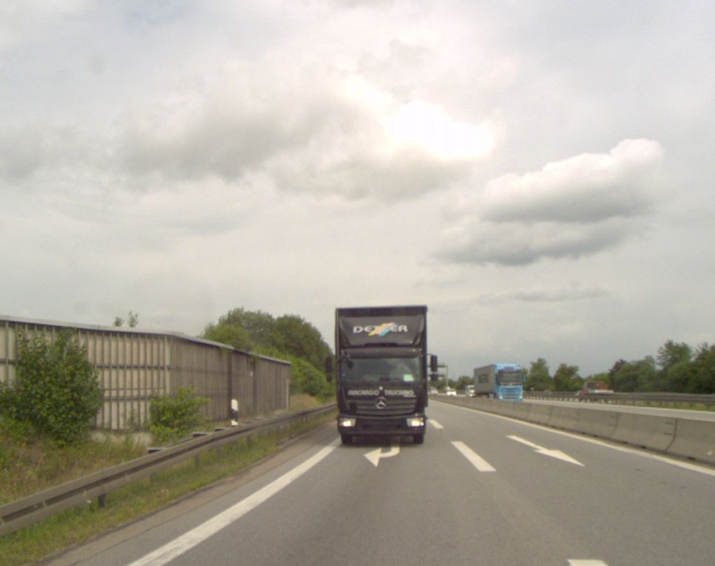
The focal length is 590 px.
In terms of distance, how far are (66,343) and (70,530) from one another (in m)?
7.26

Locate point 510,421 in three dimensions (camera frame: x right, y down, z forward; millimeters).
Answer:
(6837, 6280, 26609)

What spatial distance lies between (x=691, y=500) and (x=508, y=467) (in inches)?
150

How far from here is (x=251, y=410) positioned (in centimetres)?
2282

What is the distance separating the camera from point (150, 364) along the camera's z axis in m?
14.5

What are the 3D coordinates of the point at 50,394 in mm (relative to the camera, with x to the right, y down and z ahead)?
(-6054, 2145, 11149)

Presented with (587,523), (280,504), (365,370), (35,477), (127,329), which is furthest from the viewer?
(365,370)

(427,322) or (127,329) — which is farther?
(427,322)

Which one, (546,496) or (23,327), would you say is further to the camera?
(23,327)

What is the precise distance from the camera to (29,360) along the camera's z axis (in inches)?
448

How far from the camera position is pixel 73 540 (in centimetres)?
577

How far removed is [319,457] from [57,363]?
6138 millimetres

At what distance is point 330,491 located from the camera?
9.17 meters

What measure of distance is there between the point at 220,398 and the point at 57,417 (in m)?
7.77

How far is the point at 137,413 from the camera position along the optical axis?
13959mm

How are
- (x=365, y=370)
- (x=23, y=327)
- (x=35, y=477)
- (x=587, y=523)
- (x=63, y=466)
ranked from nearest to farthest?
(x=587, y=523), (x=35, y=477), (x=63, y=466), (x=23, y=327), (x=365, y=370)

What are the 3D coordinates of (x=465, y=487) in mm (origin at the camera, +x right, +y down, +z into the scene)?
(1757, 3337, 9467)

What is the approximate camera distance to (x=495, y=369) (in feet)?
200

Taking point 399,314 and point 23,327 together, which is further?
point 399,314

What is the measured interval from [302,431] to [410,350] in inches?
290

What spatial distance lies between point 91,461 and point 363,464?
566 centimetres

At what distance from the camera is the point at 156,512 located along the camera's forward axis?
7.42 m

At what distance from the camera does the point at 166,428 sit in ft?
46.9
